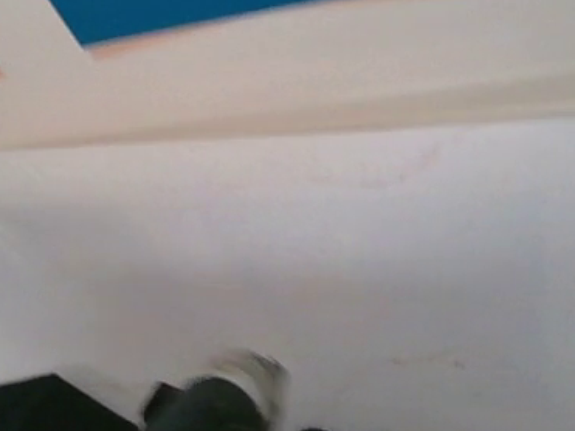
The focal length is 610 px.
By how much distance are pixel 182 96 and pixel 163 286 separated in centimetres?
20.5

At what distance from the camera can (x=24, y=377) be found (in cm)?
52.9

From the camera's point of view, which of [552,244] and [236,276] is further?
[236,276]

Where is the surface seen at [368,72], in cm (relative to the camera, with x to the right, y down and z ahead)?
(6.9, -12.4, 55.2)

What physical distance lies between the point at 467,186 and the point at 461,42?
11.4 centimetres

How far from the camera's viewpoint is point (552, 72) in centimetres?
51.3

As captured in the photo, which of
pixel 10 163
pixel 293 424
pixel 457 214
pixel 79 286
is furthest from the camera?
pixel 10 163

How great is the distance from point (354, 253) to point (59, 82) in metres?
0.385

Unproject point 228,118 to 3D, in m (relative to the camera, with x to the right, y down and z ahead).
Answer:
(-0.062, -0.100, 0.639)

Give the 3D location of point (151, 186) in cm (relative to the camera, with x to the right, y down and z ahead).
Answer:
(-14.5, -3.0, 63.8)

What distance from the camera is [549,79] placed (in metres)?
0.518

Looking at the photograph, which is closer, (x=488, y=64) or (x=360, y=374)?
(x=360, y=374)

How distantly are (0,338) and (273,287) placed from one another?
0.286m

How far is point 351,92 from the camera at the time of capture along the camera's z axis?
1.890ft

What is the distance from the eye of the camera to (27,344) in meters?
0.553

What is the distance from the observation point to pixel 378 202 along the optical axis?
526 millimetres

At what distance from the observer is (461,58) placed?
521 mm

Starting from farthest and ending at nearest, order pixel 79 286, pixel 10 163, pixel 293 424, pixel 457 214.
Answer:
pixel 10 163 > pixel 79 286 > pixel 457 214 > pixel 293 424

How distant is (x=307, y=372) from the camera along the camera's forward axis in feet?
1.462

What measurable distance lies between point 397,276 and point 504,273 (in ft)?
0.244

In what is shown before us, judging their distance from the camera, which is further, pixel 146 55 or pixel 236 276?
pixel 146 55

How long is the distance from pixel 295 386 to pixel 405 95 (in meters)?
0.278

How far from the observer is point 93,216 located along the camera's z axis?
0.639 metres
